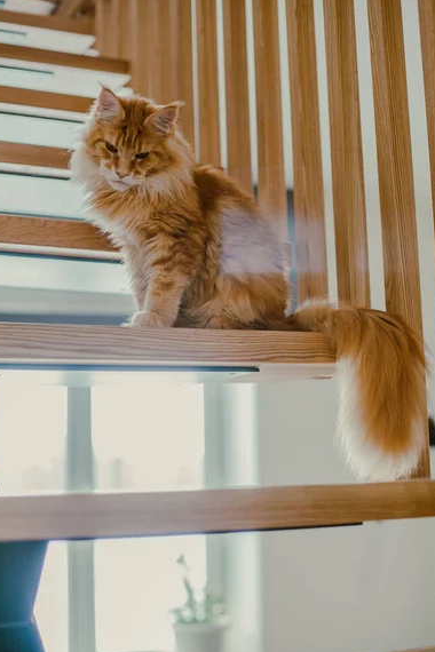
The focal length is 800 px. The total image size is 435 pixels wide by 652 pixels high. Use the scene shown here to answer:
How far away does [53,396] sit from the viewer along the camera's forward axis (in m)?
4.22

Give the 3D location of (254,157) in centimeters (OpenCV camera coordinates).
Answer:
(16, -71, 337)

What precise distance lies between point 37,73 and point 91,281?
928 mm

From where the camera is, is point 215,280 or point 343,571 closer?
point 215,280

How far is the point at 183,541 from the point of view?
14.2 ft

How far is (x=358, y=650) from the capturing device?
3.83 m

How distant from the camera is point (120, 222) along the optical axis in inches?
61.2

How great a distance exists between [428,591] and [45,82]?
2.81 metres

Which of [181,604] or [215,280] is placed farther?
[181,604]

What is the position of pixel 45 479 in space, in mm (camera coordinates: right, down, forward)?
(-892, 797, 4112)

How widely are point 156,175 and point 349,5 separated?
0.48m

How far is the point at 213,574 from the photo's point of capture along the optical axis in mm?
4299

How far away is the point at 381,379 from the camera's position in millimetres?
1234

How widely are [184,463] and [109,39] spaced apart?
2366 millimetres

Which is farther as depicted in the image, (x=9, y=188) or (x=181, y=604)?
(x=181, y=604)

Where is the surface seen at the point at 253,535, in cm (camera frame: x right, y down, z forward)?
(18, 107, 404)

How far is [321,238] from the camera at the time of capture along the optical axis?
155 centimetres

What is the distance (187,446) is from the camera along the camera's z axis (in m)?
4.37

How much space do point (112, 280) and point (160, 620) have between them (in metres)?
2.77

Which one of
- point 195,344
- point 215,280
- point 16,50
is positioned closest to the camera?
point 195,344

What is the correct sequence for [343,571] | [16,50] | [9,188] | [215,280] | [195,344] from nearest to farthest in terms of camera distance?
1. [195,344]
2. [215,280]
3. [9,188]
4. [16,50]
5. [343,571]

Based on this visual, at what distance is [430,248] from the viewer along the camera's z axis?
138 inches

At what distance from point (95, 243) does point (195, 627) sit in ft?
9.20
